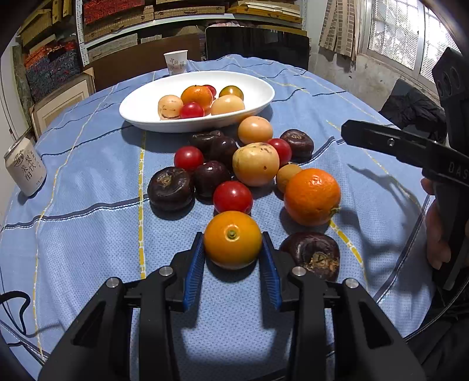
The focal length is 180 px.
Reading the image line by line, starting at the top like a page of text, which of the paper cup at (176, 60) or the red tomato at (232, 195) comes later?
The red tomato

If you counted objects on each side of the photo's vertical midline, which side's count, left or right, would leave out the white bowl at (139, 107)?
Right

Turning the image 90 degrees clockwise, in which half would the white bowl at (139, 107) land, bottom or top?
Top

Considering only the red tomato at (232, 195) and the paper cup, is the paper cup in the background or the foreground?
The background

